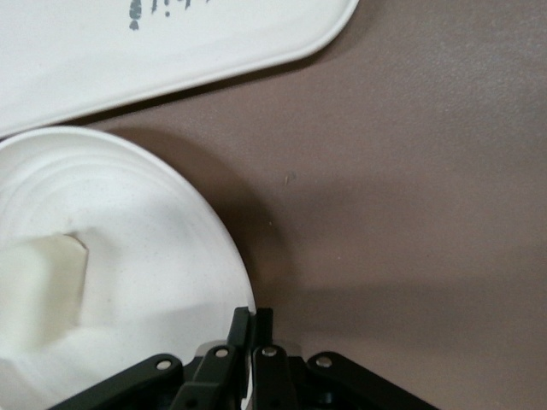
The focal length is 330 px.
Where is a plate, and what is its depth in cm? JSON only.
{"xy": [146, 248], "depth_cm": 18.3}
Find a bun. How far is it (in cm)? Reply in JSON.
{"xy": [39, 289], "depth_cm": 17.6}
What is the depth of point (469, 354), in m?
0.15
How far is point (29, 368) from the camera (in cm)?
20.7
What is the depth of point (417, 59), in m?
0.14
